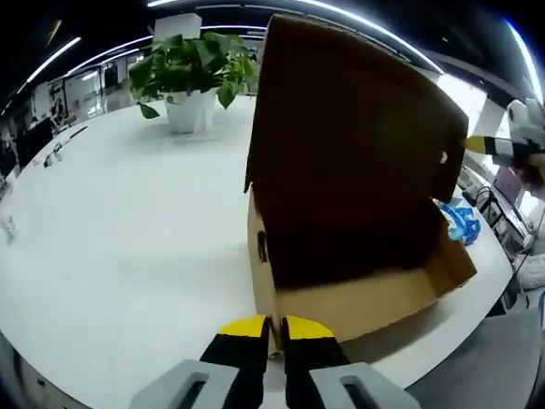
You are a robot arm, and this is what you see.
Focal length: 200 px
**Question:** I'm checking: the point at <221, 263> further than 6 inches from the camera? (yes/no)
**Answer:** Yes.

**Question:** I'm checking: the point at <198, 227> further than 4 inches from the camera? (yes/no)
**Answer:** Yes.

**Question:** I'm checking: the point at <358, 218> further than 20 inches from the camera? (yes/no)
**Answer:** No.

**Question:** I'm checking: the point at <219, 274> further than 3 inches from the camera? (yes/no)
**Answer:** Yes.

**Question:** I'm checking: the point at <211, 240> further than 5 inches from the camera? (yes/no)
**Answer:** Yes.

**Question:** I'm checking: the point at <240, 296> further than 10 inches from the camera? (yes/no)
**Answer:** No.

